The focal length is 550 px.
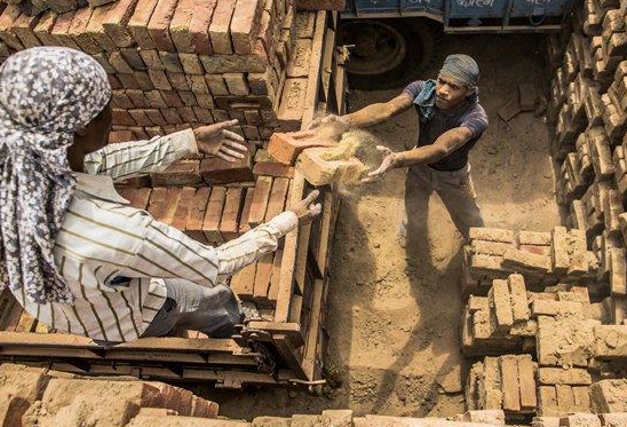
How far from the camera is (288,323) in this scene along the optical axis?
3534 millimetres

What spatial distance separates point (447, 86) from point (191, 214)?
7.29ft

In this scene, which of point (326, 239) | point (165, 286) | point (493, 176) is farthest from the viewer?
point (493, 176)

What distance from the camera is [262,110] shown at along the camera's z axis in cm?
426

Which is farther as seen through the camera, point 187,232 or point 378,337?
point 378,337

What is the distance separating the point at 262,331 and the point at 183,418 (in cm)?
118

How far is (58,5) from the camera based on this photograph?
376 centimetres

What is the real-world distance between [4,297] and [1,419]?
8.90ft

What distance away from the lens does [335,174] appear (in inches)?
140

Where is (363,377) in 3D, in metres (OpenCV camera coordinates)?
(0.45, 1.48, 4.98)

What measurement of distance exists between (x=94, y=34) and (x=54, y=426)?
8.44 ft

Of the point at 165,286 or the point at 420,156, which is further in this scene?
the point at 420,156

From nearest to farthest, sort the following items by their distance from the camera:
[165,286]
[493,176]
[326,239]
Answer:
1. [165,286]
2. [326,239]
3. [493,176]

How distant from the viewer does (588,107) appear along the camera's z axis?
5.09 m

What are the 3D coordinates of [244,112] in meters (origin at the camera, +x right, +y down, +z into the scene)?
(-0.55, -0.79, 4.29)

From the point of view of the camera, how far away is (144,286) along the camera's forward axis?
114 inches

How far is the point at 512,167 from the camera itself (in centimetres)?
603

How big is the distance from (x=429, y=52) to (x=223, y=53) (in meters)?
3.16

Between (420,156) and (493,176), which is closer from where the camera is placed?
(420,156)

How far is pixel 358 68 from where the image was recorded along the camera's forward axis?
6367 mm

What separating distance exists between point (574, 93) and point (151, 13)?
4.08 meters

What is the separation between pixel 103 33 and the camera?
12.0ft

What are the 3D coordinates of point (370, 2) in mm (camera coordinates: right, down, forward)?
(571, -2123, 5485)
